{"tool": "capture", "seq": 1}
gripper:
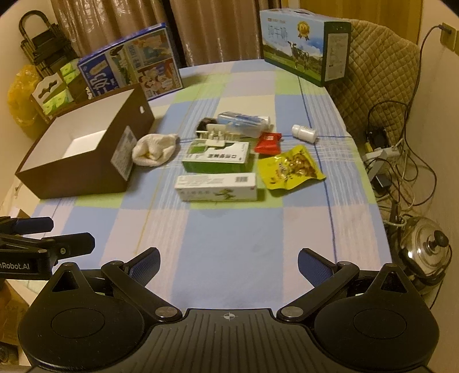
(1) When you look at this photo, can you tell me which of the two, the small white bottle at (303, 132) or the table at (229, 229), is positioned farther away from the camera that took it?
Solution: The small white bottle
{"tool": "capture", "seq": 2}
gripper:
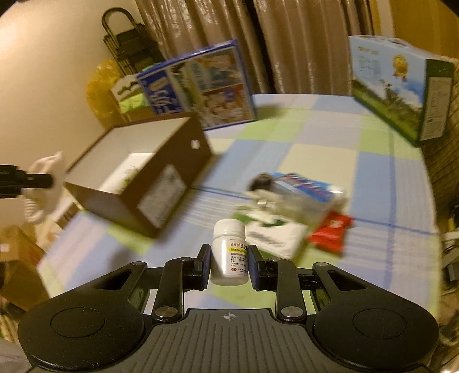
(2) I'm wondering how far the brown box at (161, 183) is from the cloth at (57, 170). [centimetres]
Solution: About 18.2 cm
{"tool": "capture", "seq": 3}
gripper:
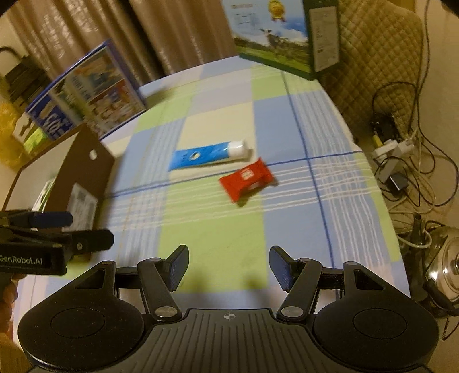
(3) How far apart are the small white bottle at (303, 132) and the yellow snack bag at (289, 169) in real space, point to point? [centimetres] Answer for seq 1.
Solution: About 10.4 cm
